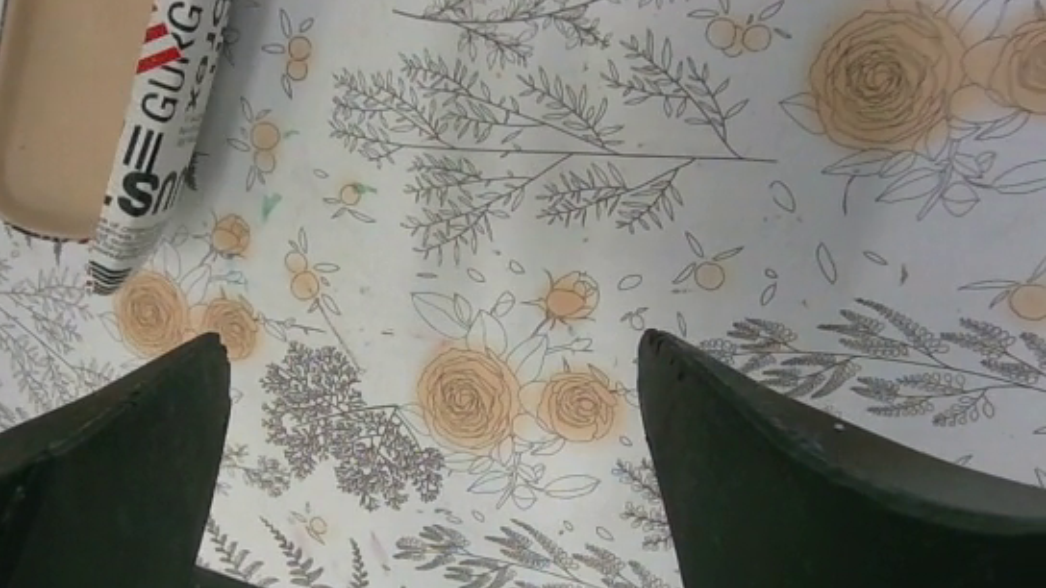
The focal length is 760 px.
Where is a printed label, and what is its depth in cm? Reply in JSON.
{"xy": [181, 49], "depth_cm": 24.4}
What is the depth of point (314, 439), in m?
0.309
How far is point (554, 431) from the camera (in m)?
0.273
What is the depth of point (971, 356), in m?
0.224
